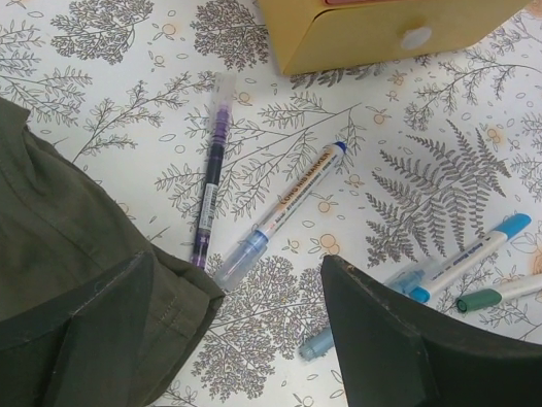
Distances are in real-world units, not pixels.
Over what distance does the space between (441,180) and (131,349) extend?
27.7 cm

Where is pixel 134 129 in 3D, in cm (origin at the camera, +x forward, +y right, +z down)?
(26.1, -9.0, -4.9)

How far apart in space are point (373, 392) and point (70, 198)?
0.173 m

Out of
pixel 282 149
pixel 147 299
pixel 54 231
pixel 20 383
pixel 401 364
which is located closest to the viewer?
pixel 20 383

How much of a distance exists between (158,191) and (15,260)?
9.2 cm

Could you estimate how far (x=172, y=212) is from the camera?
0.256m

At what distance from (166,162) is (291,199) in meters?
0.086

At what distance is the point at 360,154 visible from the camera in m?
0.309

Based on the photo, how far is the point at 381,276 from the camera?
0.290 metres

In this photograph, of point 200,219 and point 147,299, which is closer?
point 147,299

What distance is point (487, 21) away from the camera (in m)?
0.322

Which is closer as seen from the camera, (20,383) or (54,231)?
(20,383)

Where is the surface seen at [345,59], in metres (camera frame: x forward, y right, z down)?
(0.304, 0.054, -0.106)

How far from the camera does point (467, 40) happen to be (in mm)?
346

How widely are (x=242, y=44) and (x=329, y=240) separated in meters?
0.157

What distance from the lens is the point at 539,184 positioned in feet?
1.164

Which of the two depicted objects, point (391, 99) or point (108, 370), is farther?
point (391, 99)

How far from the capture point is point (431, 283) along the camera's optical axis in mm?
290

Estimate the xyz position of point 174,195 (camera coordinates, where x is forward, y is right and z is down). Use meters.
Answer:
(0.259, -0.063, -0.005)

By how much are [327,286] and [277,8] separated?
0.691 feet

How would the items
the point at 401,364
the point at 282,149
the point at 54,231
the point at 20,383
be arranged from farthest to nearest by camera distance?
1. the point at 282,149
2. the point at 54,231
3. the point at 401,364
4. the point at 20,383

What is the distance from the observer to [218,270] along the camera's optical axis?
0.827 ft

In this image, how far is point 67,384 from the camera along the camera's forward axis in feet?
0.246
